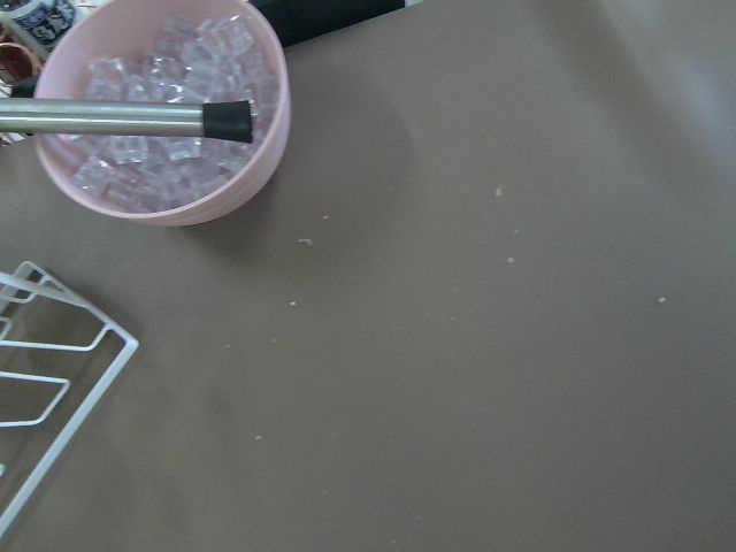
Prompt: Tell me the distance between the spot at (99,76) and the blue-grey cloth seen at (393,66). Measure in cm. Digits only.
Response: Can't see any blue-grey cloth.

Prompt: Distance of the spot at (386,385) relative to the spot at (520,244), in cm? Digits only.
Response: 15.5

Prompt: Give a pixel on a pink ice bowl, and its distance along the optical axis in cm.
Response: (173,183), 42.6 cm

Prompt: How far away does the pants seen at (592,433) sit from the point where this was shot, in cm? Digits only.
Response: Not in the image.

